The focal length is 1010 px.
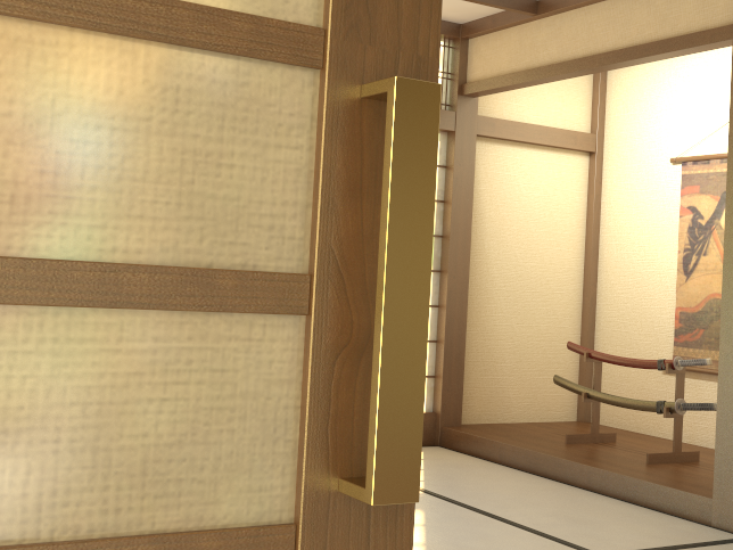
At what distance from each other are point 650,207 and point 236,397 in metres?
7.17

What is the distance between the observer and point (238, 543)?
708 mm

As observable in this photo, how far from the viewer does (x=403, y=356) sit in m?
0.72

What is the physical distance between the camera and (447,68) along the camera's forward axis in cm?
724

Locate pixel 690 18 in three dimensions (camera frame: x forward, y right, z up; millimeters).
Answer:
(5549, 1763, 1398)

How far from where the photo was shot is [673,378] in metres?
7.28

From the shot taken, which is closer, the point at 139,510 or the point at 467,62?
the point at 139,510

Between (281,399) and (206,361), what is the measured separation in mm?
66

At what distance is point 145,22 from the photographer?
660mm

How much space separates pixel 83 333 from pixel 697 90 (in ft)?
23.4

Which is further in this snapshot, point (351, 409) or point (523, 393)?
point (523, 393)

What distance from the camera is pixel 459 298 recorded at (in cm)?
723

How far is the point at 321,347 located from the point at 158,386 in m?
0.12

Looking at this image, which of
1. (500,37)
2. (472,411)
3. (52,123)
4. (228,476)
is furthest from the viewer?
(472,411)

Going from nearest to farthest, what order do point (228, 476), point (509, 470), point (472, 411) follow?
point (228, 476)
point (509, 470)
point (472, 411)

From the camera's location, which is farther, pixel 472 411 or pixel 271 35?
pixel 472 411

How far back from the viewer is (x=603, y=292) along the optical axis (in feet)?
25.8

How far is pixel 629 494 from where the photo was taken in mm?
5699

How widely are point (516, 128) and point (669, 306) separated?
5.54 ft

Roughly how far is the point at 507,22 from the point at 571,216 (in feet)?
5.89

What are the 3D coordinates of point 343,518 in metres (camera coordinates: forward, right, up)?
(0.75, -0.02, -0.18)

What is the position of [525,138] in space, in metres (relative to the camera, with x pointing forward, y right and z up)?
(7.53, 1.18, 1.02)

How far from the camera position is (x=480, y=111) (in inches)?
291
